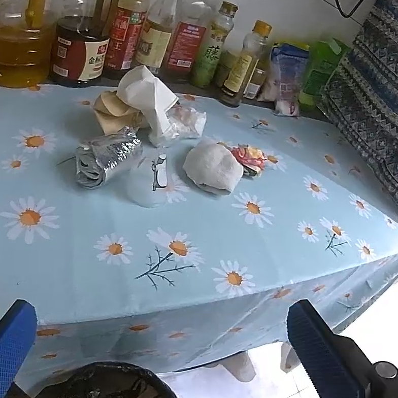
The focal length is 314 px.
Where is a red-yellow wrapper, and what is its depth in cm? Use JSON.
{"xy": [249, 160], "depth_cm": 47.2}
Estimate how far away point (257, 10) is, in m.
0.575
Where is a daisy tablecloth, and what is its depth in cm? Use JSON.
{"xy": [112, 234], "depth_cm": 35.3}
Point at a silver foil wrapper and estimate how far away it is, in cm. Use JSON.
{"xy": [107, 160], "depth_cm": 34.6}
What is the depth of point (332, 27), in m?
0.637
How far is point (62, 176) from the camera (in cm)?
38.4
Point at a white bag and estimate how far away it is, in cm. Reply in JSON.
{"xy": [214, 170], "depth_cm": 42.1}
